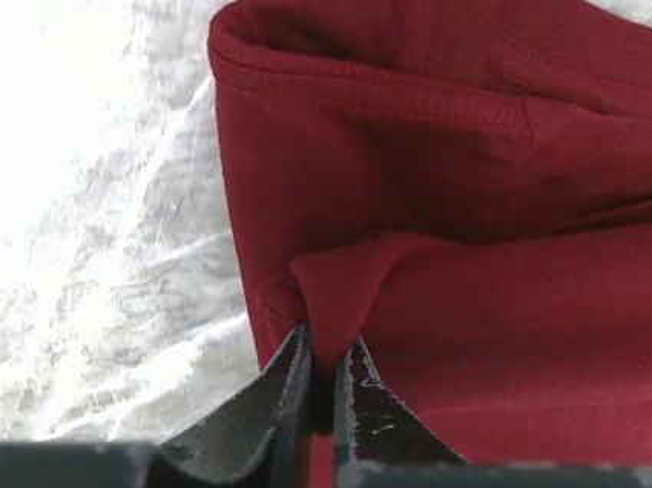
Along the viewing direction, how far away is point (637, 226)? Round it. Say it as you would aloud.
Seven inches
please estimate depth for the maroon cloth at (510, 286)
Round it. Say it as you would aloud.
Seven inches
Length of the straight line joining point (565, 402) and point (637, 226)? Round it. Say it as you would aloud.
Two inches
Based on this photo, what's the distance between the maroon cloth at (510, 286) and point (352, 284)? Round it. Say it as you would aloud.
Two inches
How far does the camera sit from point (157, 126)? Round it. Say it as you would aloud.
Six inches
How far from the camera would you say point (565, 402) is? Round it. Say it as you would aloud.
Seven inches
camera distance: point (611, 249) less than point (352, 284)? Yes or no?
No
